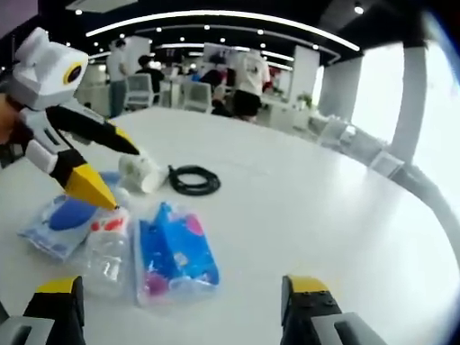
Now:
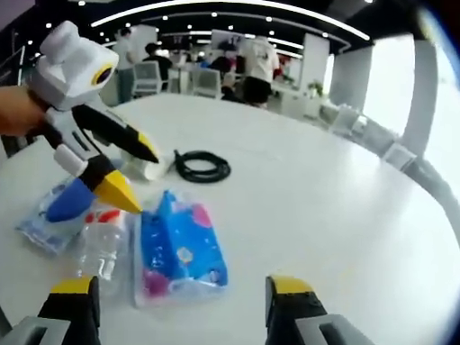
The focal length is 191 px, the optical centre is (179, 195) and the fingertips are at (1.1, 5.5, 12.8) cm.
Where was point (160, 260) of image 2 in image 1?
[159, 264]
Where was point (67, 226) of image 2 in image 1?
[71, 234]
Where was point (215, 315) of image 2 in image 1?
[209, 311]
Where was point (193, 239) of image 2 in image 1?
[187, 245]
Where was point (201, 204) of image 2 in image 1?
[194, 215]
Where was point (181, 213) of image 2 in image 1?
[176, 223]
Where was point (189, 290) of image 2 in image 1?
[185, 288]
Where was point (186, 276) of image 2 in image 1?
[184, 275]
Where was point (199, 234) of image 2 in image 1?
[192, 241]
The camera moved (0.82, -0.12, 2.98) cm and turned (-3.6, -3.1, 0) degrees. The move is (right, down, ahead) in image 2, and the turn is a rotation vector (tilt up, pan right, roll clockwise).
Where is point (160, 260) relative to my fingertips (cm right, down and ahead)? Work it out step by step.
Same point in image 1: (159, 264)
Lens distortion: too large to triangulate
Depth ~ 20.0 cm
Right of the camera ~ -2.1 cm
Down from the camera ~ 7.2 cm
Offset = (right, down, depth) - fingertips = (-2.1, 7.2, 20.0) - (1.1, 5.5, 12.8) = (-3.2, 1.7, 7.2) cm
Would closing now pinch that exact spot? no
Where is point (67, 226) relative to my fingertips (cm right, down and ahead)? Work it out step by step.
Same point in image 1: (71, 234)
Lens distortion: large, but it has little effect on this depth
Corrected for the turn = (71, 234) rotated by (3.6, 3.1, 0) degrees = (85, 221)
Shift in x = 85 - 67 = 18 px
Pixels from centre = 85 - 179 = -94 px
Depth = (focal length * move right - pixels from centre * move ahead) / shift = (191 * 0.82 - (-94) * 2.98) / 18 = (156.62 - (-280.12)) / 18 = 436.74 / 18 = 24.3 cm
Right of the camera ~ -16.5 cm
Down from the camera ~ 4.6 cm
Offset = (right, down, depth) - fingertips = (-16.5, 4.6, 24.3) - (1.1, 5.5, 12.8) = (-17.6, -0.9, 11.5) cm
Would closing now pinch that exact spot? no
